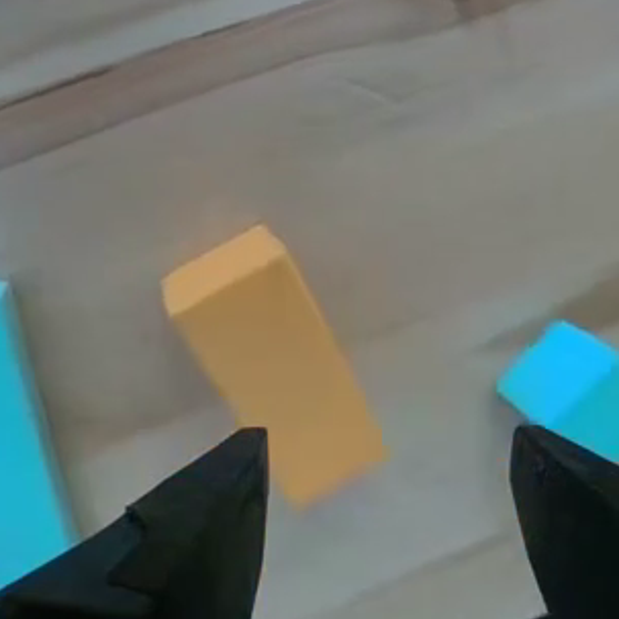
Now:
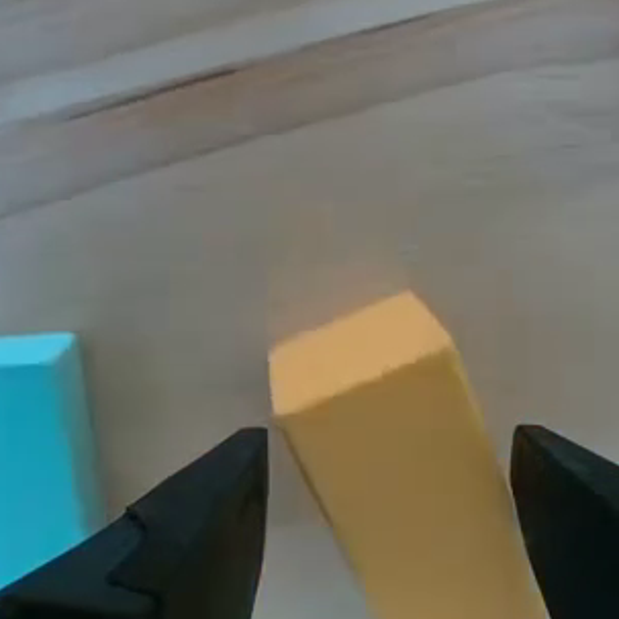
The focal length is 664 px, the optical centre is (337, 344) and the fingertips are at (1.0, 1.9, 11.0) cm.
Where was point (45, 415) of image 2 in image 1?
out of view
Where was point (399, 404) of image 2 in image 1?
[255, 296]
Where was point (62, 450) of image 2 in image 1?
[13, 362]
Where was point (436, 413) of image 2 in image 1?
[286, 305]
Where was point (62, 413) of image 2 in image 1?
[8, 340]
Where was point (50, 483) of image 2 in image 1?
[6, 389]
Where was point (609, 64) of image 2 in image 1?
[380, 49]
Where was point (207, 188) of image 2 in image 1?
[98, 159]
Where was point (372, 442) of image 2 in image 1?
[241, 324]
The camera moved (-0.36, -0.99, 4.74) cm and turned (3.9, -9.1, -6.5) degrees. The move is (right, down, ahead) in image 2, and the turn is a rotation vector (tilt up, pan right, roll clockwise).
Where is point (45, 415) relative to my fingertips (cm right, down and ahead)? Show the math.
In image 1: out of view, so can't triangulate
Estimated depth ≈ 10.9 cm
Right of the camera = (x - centre x) · depth / focal length = (45 - 337) · 10.9 / 664 = -4.8 cm
Down from the camera = (y - centre y) · depth / focal length = (415 - 344) · 10.9 / 664 = 1.2 cm
Offset = (right, down, depth) - fingertips = (-4.8, 1.2, 10.9) - (1.0, 1.9, 11.0) = (-5.8, -0.7, -0.1) cm
Would the fingertips close on that exact spot? no
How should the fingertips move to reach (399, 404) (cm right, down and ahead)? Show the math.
In image 1: (255, 296)
Lens distortion: small
Corrected for the turn = (255, 296) rotated by (-3.9, 9.1, 6.5) degrees = (364, 339)
Parallax in y = 339 - 404 = -65 px
Pixels from centre = 339 - 344 = -5 px
Depth = (focal length · move down - pixels from centre · move ahead) / parallax = (664 · (-0.99) - (-5) · 4.74) / (-65) = (-657.36 - (-23.7)) / (-65) = -633.66 / (-65) = 9.7 cm
Right of the camera = (x - centre x) · depth / focal length = (399 - 337) · 9.7 / 664 = 0.9 cm
Down from the camera = (y - centre y) · depth / focal length = (404 - 344) · 9.7 / 664 = 0.9 cm
Offset = (right, down, depth) - fingertips = (0.9, 0.9, 9.7) - (1.0, 1.9, 11.0) = (-0.1, -1.0, -1.3) cm
Would the fingertips close on that exact spot? maybe
